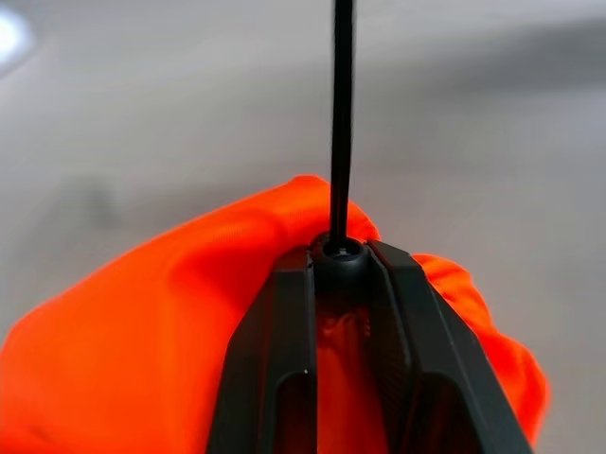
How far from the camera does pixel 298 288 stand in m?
0.073

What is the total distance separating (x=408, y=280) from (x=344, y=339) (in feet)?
0.081

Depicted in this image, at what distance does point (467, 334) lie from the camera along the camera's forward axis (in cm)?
6.5

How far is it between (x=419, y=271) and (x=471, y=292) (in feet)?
0.159

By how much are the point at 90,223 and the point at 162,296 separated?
0.435 feet

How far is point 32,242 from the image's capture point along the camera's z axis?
0.634 feet

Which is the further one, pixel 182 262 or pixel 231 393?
pixel 182 262

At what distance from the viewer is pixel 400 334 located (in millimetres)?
64

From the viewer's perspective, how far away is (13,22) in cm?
36.8

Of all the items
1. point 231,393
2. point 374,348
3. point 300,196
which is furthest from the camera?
point 300,196

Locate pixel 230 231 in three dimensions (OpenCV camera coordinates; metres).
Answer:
(-0.019, 0.001, 0.099)

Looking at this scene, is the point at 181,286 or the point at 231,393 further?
the point at 181,286

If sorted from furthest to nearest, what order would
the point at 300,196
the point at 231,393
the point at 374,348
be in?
the point at 300,196 > the point at 374,348 > the point at 231,393

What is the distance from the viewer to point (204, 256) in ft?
0.314

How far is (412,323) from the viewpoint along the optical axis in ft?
0.212

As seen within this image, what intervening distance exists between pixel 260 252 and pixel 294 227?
11 millimetres

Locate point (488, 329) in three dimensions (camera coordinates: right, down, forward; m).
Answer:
(0.048, 0.027, 0.098)

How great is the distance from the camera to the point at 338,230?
0.091 m

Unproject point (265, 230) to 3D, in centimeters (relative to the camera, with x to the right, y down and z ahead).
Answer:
(-1.0, 0.1, 10.0)

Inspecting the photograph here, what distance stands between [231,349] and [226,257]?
35 mm

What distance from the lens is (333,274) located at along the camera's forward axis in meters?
0.087
